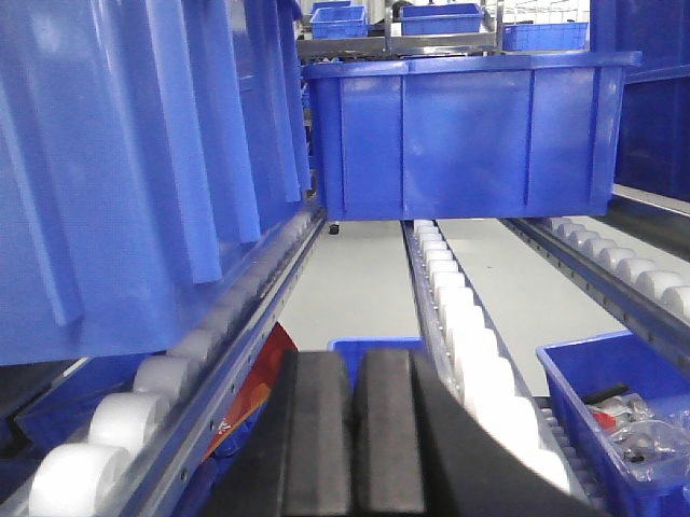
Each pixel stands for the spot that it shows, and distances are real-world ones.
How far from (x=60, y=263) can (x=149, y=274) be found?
0.112 feet

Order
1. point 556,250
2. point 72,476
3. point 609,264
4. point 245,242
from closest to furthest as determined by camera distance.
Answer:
point 72,476 < point 245,242 < point 609,264 < point 556,250

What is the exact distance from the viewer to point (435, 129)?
0.581 meters

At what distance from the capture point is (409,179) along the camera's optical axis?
0.606 metres

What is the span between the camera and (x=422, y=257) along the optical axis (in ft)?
1.866

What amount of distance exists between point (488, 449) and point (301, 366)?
38 millimetres

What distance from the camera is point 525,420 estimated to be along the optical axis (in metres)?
0.241

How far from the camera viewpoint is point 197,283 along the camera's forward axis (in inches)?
10.03

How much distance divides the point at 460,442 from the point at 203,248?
0.616 ft

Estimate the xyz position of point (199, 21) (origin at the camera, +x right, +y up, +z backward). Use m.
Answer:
(-0.069, 0.107, -0.262)

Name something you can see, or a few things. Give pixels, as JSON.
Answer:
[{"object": "red packet", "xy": [260, 377]}]

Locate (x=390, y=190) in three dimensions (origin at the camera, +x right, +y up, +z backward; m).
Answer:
(0.055, 0.057, -0.606)

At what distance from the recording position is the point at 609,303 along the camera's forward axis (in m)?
0.440

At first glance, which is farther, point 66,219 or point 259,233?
point 259,233

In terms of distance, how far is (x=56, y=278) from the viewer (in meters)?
0.215

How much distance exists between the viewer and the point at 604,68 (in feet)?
1.777

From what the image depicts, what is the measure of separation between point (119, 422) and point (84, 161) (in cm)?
11.7

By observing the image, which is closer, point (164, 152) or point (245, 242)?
point (164, 152)
